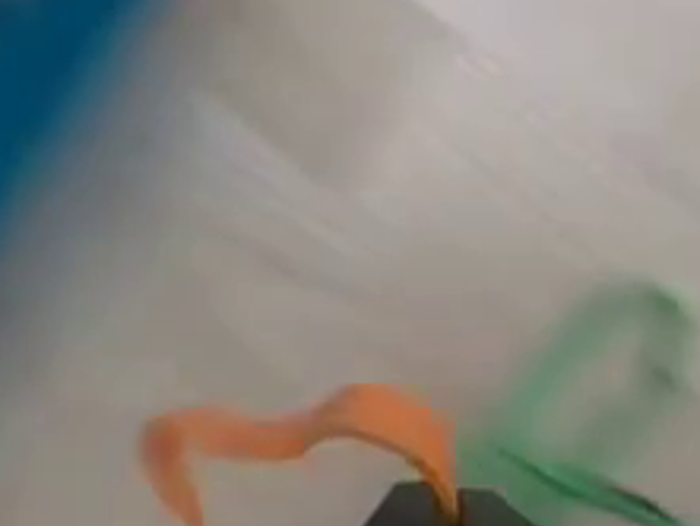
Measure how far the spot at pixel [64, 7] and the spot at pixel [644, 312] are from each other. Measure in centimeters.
about 16.3 centimetres
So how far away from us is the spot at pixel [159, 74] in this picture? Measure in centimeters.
about 26.6 centimetres
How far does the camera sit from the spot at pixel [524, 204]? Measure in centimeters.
about 25.0 centimetres
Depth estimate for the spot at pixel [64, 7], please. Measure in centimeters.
about 26.7 centimetres
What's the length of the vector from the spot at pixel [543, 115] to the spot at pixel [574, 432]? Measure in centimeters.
about 7.7 centimetres
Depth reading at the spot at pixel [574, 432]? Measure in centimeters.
about 24.9 centimetres
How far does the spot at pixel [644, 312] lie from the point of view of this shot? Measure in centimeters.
about 24.5 centimetres
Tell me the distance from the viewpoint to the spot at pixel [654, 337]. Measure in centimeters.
about 24.5 centimetres
